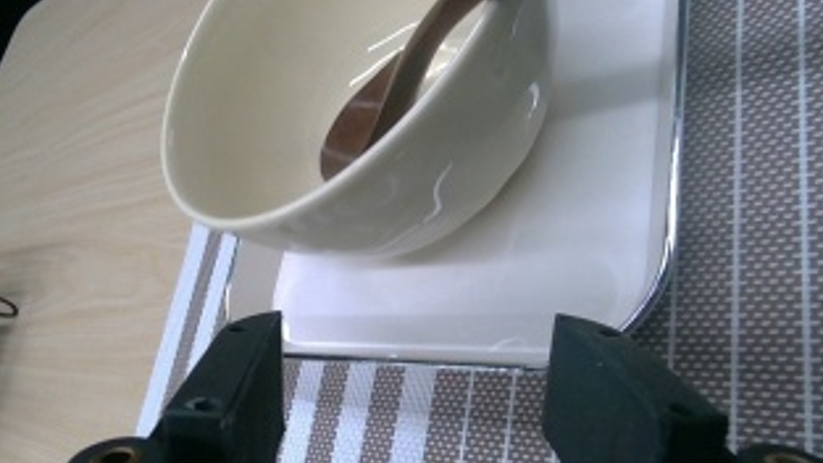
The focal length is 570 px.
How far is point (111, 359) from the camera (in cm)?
29.0
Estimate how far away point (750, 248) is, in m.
0.13
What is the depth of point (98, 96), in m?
0.43
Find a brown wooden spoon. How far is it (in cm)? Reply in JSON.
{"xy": [393, 101], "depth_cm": 15.2}
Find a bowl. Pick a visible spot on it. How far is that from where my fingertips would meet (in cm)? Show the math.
Where the fingertips would meet: at (404, 346), depth ≈ 11.2 cm
Bowl: at (285, 53), depth ≈ 20.0 cm
Ahead = object depth − fingertip depth = 20.0 − 11.2 = 8.8 cm
Right of the fingertips ≈ -3.5 cm
Down from the fingertips ≈ -9.7 cm
Total distance = √(ahead² + right² + down²) = √(8.8² + (-3.5)² + (-9.7)²) = 13.6 cm
